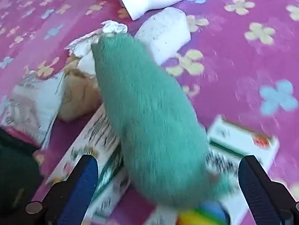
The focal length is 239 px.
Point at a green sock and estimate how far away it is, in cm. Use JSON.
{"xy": [155, 121], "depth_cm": 12.3}
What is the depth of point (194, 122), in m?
0.13
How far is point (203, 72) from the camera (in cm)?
23.7
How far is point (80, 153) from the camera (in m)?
0.17
